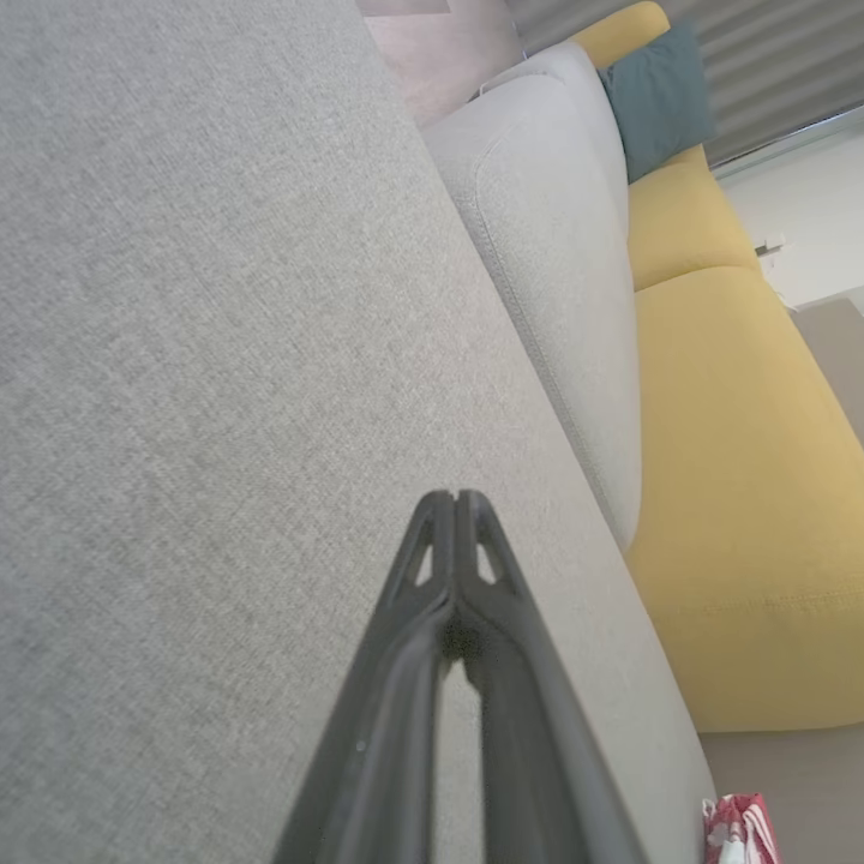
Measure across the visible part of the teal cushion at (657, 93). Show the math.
Real size ≈ 42.5 cm
Opposite edges: (644, 46), (674, 154)
Size in the image = √((674 - 644)² + (154 - 46)²) = 112 px
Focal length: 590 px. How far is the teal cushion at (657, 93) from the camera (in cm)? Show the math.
Depth = focal length · real size / size in the image = 590 · 42.5 / 112 = 223.9 cm
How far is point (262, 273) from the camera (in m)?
0.189
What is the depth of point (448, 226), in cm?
35.9
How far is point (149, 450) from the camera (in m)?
0.142
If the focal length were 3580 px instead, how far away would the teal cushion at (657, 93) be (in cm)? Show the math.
Depth = focal length · real size / size in the image = 3580 · 42.5 / 112 = 1358.5 cm
